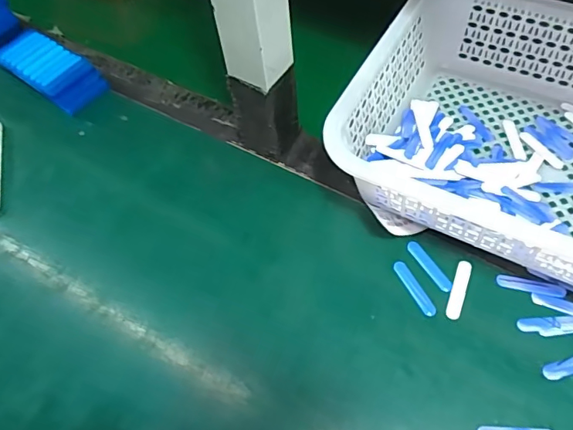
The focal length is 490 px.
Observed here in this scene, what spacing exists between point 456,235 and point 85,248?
1.055ft

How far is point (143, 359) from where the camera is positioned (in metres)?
0.38

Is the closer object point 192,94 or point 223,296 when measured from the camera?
point 223,296

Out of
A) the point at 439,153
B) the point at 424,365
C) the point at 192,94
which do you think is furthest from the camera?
the point at 192,94

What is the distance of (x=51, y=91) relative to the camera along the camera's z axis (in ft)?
1.71

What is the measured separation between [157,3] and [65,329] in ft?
1.70

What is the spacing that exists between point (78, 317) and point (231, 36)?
25.5 centimetres

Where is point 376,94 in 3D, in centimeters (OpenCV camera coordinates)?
(8.0, -10.6, 42.8)

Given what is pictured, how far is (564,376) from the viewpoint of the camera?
1.116 ft

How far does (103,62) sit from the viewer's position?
0.57 metres

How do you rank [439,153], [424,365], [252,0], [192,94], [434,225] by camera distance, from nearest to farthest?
[252,0] → [424,365] → [434,225] → [439,153] → [192,94]

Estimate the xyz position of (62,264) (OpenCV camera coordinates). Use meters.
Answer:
(-0.197, 0.044, 0.438)

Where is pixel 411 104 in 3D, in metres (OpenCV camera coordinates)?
(0.128, -0.112, 0.489)

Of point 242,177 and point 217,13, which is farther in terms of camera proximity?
point 242,177

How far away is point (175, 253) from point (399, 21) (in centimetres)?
29.5

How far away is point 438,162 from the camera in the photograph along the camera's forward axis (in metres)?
0.44

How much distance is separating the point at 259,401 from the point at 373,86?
272mm

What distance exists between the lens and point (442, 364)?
1.176 ft

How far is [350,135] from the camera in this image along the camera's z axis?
404mm

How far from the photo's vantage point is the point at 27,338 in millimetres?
404

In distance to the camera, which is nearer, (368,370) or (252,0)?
(252,0)

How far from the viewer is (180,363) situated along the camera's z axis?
37.7 cm

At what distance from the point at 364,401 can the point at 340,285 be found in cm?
9.1
